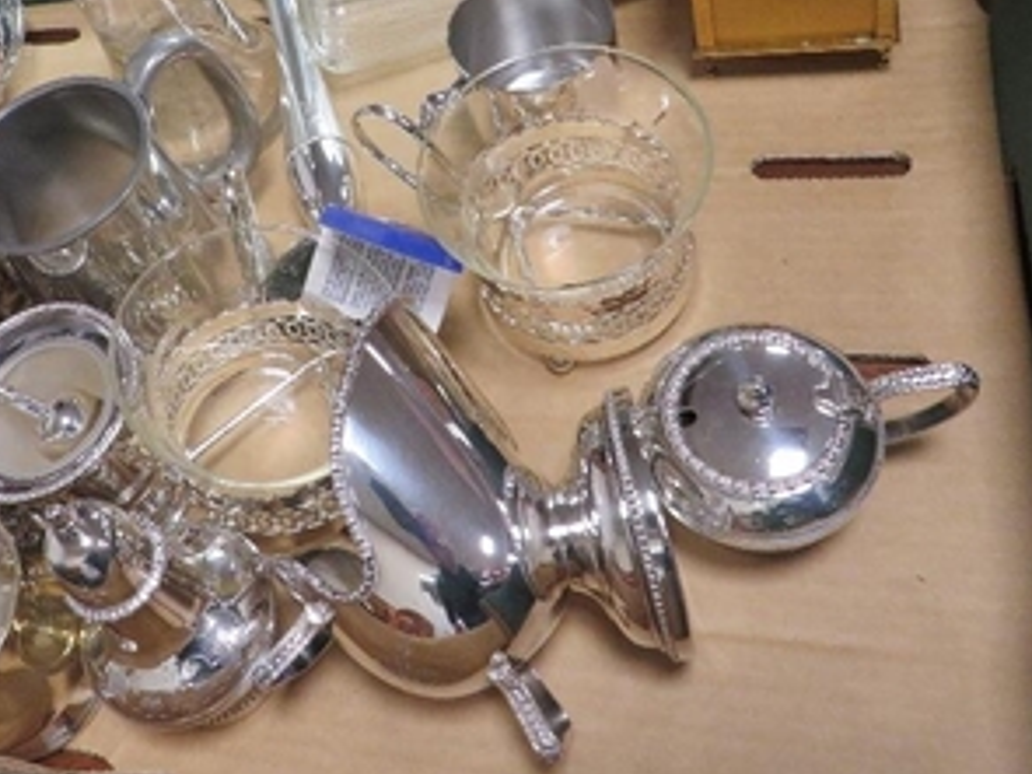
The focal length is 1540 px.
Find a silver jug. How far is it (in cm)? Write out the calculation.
Position in the image: (484, 534)
Edges: (344, 376), (673, 660)
Apparent size = sqrt((673 - 344)^2 + (660 - 376)^2) = 435 px
Physical size: about 13.6 cm
Distance from the camera = focal length * physical size / apparent size = 1540 * 13.6 / 435 = 48.1 cm
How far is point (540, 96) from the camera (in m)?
0.60
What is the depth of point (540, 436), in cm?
56.6
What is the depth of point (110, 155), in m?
0.56
